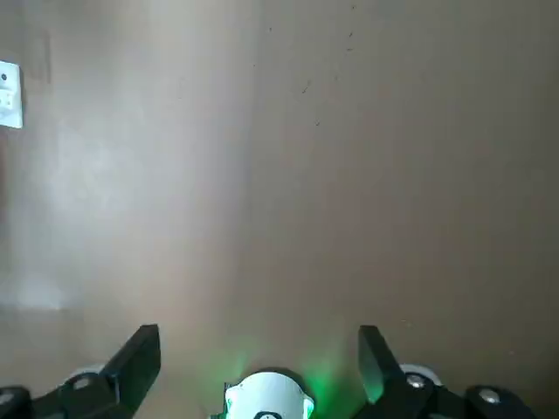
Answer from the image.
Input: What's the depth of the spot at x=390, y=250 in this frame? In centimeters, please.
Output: ~60.2 cm.
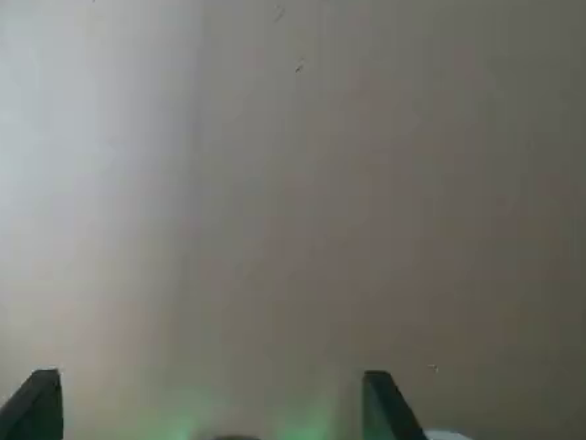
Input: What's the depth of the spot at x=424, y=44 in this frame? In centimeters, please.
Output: ~53.3 cm.
